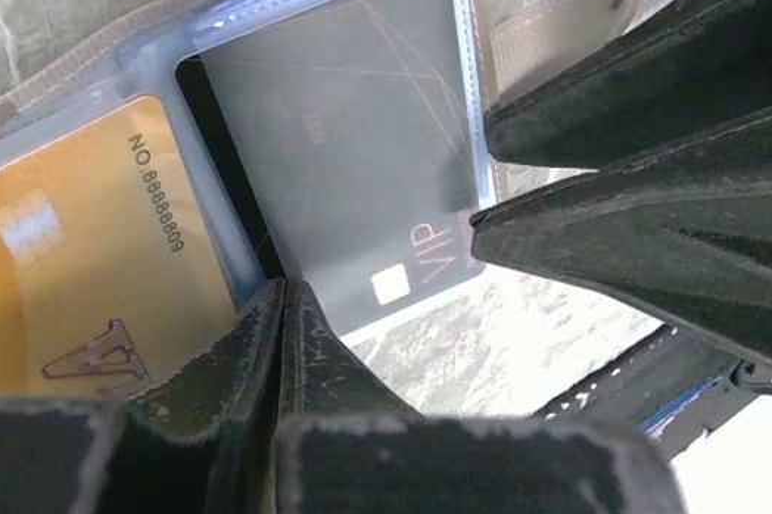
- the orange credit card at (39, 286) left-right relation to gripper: left
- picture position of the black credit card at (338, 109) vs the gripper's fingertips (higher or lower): higher
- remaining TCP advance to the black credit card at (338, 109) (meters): 0.017
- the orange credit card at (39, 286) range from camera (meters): 0.107
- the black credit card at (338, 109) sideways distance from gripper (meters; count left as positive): -0.011
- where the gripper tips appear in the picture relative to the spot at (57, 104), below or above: below
